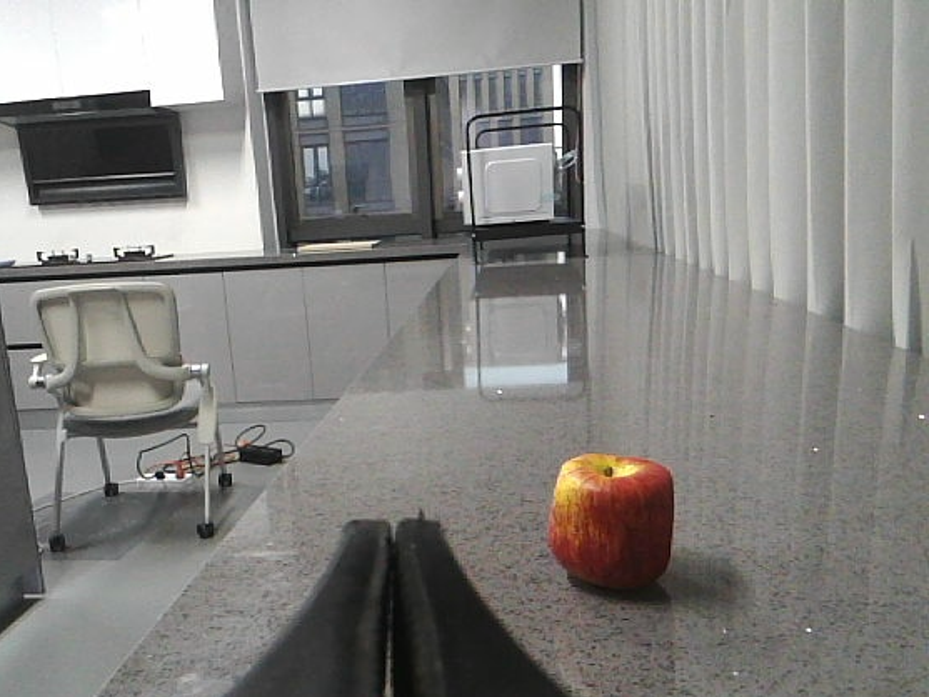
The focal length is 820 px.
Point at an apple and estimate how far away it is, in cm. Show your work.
Pixel: (612, 522)
Opposite edges: (605, 588), (617, 456)
Apparent size = sqrt((617 - 605)**2 + (588 - 456)**2) = 133 px
True size ~ 7.1 cm
Distance from the camera = focal length * true size / apparent size = 820 * 7.1 / 133 = 43.8 cm
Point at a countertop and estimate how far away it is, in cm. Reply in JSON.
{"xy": [796, 669], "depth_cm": 35.5}
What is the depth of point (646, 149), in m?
2.560
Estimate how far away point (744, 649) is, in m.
0.373
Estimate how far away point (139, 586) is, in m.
2.445
